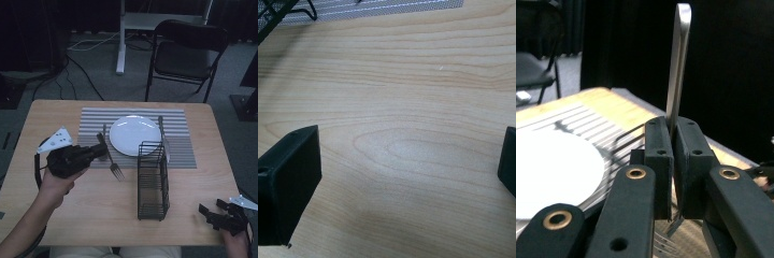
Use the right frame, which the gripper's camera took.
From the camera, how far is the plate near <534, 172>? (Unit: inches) Around 16 inches.
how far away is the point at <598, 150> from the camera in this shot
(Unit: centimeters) Estimated at 49 centimeters.
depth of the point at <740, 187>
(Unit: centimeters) Roughly 7 centimeters.
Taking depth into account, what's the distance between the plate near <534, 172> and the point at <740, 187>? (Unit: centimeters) approx 40 centimeters
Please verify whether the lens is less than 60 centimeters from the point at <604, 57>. No.
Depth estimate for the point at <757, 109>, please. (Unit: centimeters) That's 124 centimeters.
